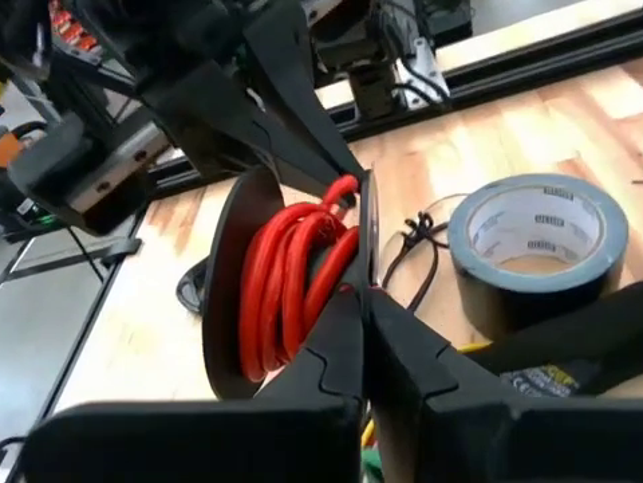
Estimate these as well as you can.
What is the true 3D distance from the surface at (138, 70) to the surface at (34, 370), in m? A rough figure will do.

1.94 meters

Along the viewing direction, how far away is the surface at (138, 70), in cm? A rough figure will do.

17 centimeters

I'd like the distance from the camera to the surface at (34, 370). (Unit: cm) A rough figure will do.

169 centimeters

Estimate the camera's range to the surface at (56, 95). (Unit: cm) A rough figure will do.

52 centimeters

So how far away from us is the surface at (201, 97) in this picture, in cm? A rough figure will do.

16 centimeters

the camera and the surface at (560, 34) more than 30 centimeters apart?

yep

